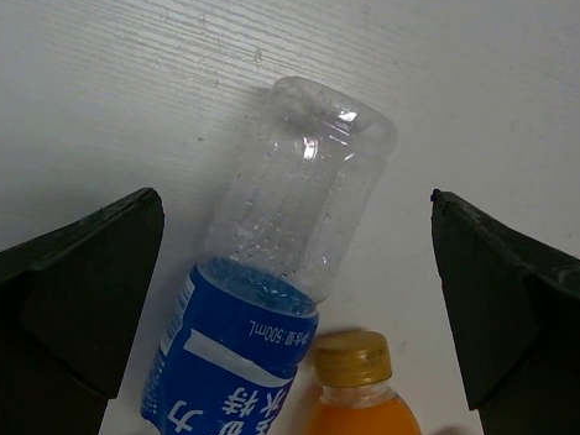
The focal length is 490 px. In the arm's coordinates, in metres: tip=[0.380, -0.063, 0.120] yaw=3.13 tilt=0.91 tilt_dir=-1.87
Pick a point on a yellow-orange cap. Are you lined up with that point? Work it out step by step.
Yellow-orange cap: pixel (350, 358)
Spot straight below the gripper: (230, 174)
Offset right in the picture ≈ 0.055 m
Offset up in the picture ≈ -0.093 m
Picture right, in the arm's axes = (cos(yaw), sin(yaw)) = (cos(3.13), sin(3.13)) = (-1.000, 0.012)
Picture up, in the arm's axes = (-sin(yaw), cos(yaw)) = (-0.012, -1.000)
Move = offset right × picture right + offset up × picture up = 0.055 × (-1.000, 0.012) + (-0.093) × (-0.012, -1.000) = (-0.054, 0.094) m
Goal = tip + move = (0.380, -0.063) + (-0.054, 0.094) = (0.326, 0.031) m
Distance to move = √((-0.054)² + 0.094²) = 0.108 m
Lined up (within 0.02 m)? 0.108 ≥ 0.02, so no
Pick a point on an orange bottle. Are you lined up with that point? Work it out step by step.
Orange bottle: pixel (359, 407)
Spot straight below the gripper: (230, 174)
Offset right in the picture ≈ 0.058 m
Offset up in the picture ≈ -0.116 m
Picture right, in the arm's axes = (cos(yaw), sin(yaw)) = (cos(3.13), sin(3.13)) = (-1.000, 0.012)
Picture up, in the arm's axes = (-sin(yaw), cos(yaw)) = (-0.012, -1.000)
Move = offset right × picture right + offset up × picture up = 0.058 × (-1.000, 0.012) + (-0.116) × (-0.012, -1.000) = (-0.057, 0.117) m
Goal = tip + move = (0.380, -0.063) + (-0.057, 0.117) = (0.323, 0.054) m
Distance to move = √((-0.057)² + 0.117²) = 0.130 m
Lined up (within 0.02 m)? 0.130 ≥ 0.02, so no
